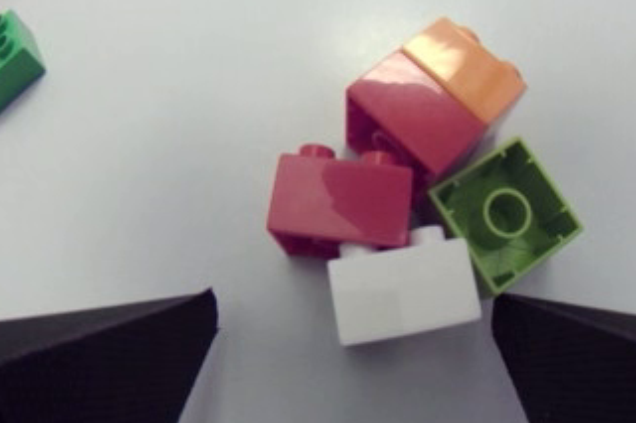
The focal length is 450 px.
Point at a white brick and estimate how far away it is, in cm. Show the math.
Pixel: (402, 284)
Edge pixels: (332, 300), (474, 270)
Apparent size = √((474 - 332)² + (300 - 270)²) = 145 px
True size ≈ 3.2 cm
Distance from the camera = focal length · true size / apparent size = 450 · 3.2 / 145 = 9.9 cm
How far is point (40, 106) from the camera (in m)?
0.146
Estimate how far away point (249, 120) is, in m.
0.143
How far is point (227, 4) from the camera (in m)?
0.159
